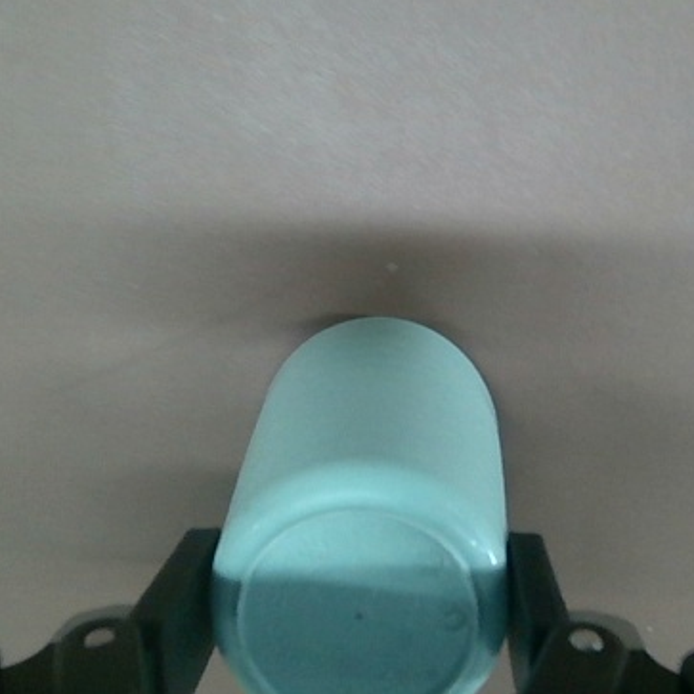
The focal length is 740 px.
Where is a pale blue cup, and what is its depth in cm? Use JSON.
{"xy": [360, 566], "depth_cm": 13.2}
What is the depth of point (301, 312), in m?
0.213
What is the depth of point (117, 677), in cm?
10.5
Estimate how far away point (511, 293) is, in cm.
21.3
